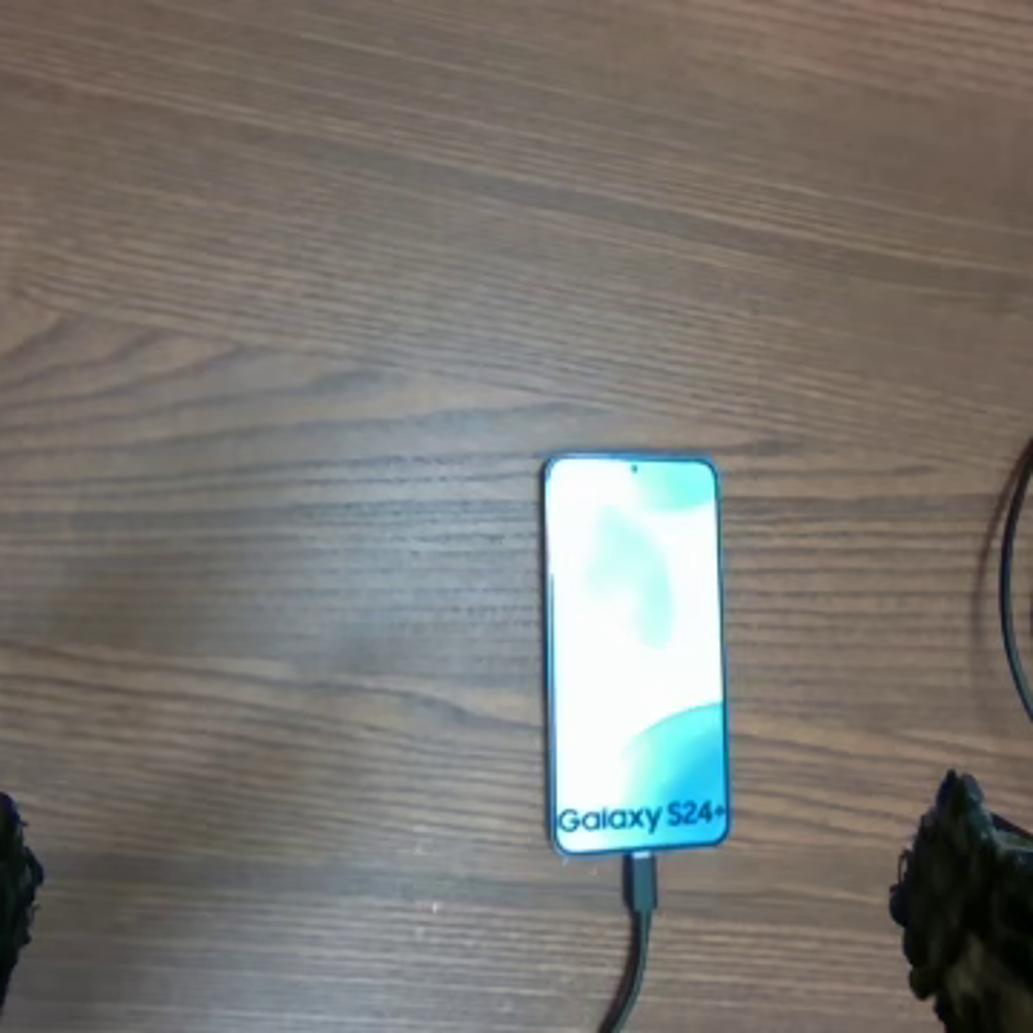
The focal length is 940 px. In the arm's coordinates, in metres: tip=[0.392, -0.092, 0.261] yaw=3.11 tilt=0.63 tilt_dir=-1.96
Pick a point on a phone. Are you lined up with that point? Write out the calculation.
Phone: pixel (638, 730)
Spot straight below the gripper: (306, 696)
Gap right in the picture ≈ 0.131 m
Gap up in the picture ≈ -0.014 m
Picture right, in the arm's axes = (cos(yaw), sin(yaw)) = (cos(3.11), sin(3.11)) = (-1.000, 0.032)
Picture up, in the arm's axes = (-sin(yaw), cos(yaw)) = (-0.032, -1.000)
Move = gap right × picture right + gap up × picture up = 0.131 × (-1.000, 0.032) + (-0.014) × (-0.032, -1.000) = (-0.131, 0.018) m
Target = tip + move = (0.392, -0.092) + (-0.131, 0.018) = (0.261, -0.074) m
Length of the move = √((-0.131)² + 0.018²) = 0.132 m
Lined up (within 0.02 m)? 0.132 ≥ 0.02, so no
